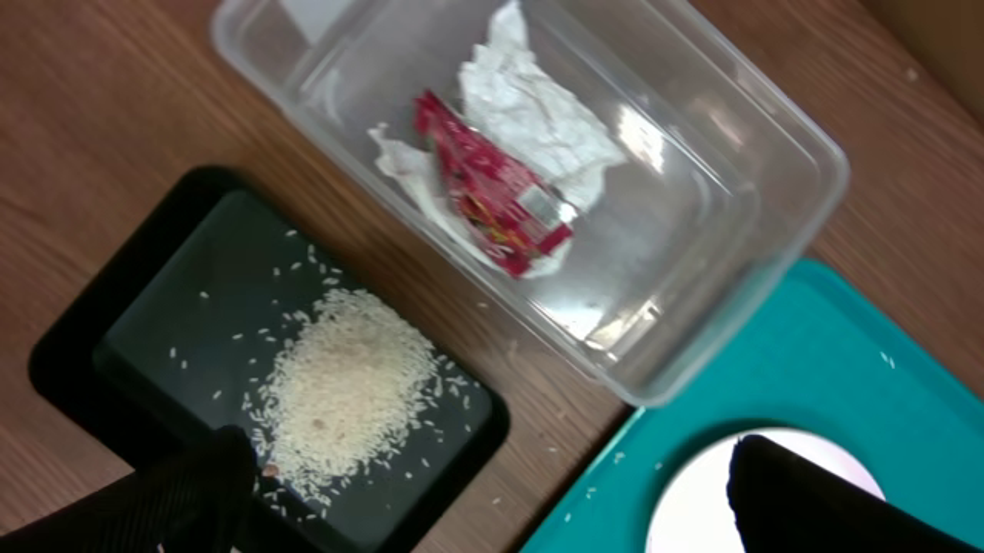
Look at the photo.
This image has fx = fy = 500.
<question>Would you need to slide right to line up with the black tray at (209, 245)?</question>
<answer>no</answer>
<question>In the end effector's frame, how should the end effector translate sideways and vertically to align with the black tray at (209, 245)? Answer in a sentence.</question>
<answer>It's 20.1 cm left and 6.2 cm down in the gripper's frame.</answer>
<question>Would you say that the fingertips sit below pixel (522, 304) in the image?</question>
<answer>Yes.</answer>
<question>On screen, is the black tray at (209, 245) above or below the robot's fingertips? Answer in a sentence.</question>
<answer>The black tray at (209, 245) appears above the robot's fingertips in the photo.</answer>
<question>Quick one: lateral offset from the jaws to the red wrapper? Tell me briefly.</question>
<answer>From here, 0.6 cm right.</answer>
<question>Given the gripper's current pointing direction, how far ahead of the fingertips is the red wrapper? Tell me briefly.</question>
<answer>Close to 24.5 cm.</answer>
